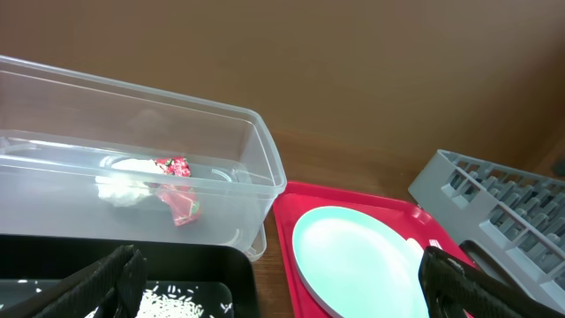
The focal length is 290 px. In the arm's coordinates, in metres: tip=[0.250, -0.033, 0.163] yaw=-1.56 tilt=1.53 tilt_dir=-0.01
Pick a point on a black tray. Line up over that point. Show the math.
Black tray: at (40, 257)
Going straight down, the gripper lands: below the image
Gap right in the image ≈ -0.147 m
Gap up in the image ≈ 0.089 m
Image right, in the arm's axes = (cos(yaw), sin(yaw)) = (cos(-1.56), sin(-1.56)) = (0.011, -1.000)
Image up, in the arm's axes = (-sin(yaw), cos(yaw)) = (1.000, 0.011)
Move = gap right × image right + gap up × image up = -0.147 × (0.011, -1.000) + 0.089 × (1.000, 0.011) = (0.087, 0.148) m
New position = tip + move = (0.250, -0.033) + (0.087, 0.148) = (0.337, 0.115) m
Distance to move = √(0.087² + 0.148²) = 0.172 m
Already lined up (within 0.02 m)? 0.172 ≥ 0.02, so no
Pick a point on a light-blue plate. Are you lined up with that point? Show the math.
Light-blue plate: at (357, 261)
Going straight down, the gripper lands: below the image
Gap right in the image ≈ 0.156 m
Gap up in the image ≈ 0.187 m
Image right, in the arm's axes = (cos(yaw), sin(yaw)) = (cos(-1.56), sin(-1.56)) = (0.011, -1.000)
Image up, in the arm's axes = (-sin(yaw), cos(yaw)) = (1.000, 0.011)
Move = gap right × image right + gap up × image up = 0.156 × (0.011, -1.000) + 0.187 × (1.000, 0.011) = (0.189, -0.154) m
New position = tip + move = (0.250, -0.033) + (0.189, -0.154) = (0.439, -0.187) m
Distance to move = √(0.189² + (-0.154)²) = 0.244 m
Lined up (within 0.02 m)? 0.244 ≥ 0.02, so no
